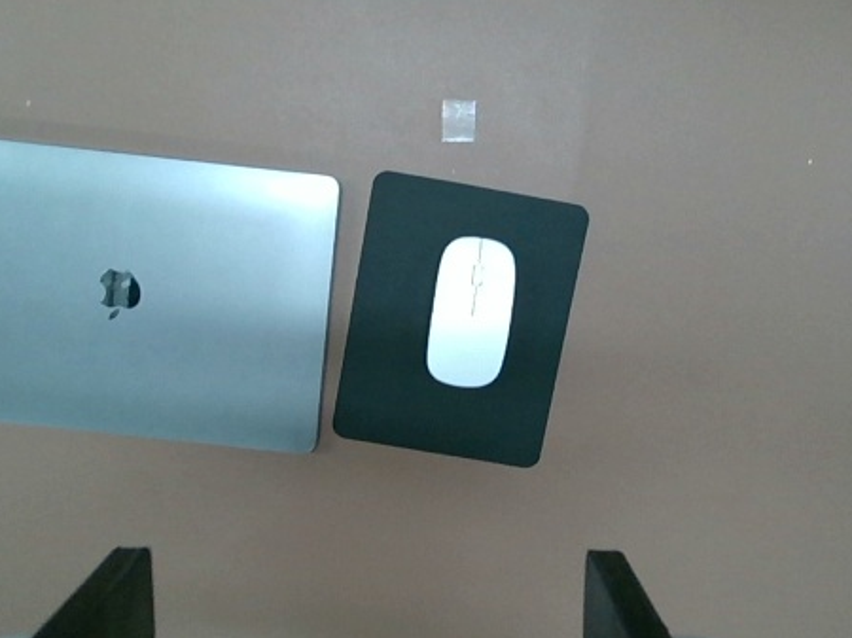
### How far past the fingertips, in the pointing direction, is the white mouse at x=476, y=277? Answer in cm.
Around 38.9 centimeters

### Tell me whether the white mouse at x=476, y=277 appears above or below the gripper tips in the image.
Above

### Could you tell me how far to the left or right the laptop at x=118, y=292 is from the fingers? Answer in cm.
21.0 centimeters left

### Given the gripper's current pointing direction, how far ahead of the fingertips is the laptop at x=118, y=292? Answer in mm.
Around 378 millimeters

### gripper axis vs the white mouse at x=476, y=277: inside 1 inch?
Nope

